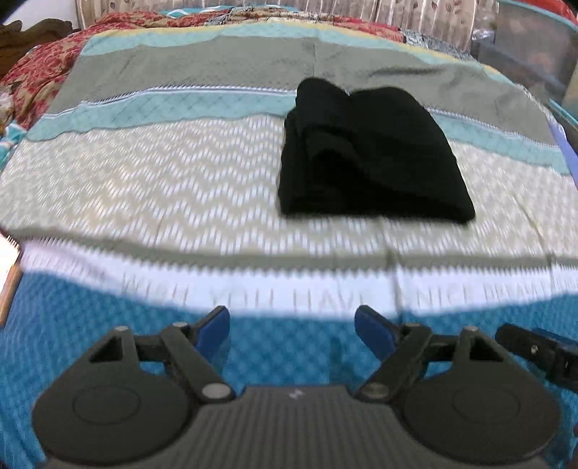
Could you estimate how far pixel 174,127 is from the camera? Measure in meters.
Roughly 0.373 m from the viewpoint.

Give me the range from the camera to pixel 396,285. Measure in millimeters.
Roughly 214 mm.

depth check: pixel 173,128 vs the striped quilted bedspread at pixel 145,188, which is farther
Pixel 173,128, I'd say.

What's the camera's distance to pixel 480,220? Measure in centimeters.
Maybe 27.3 cm.

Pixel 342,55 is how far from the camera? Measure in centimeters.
It's about 47.3 cm away.

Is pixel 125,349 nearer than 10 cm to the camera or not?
Yes

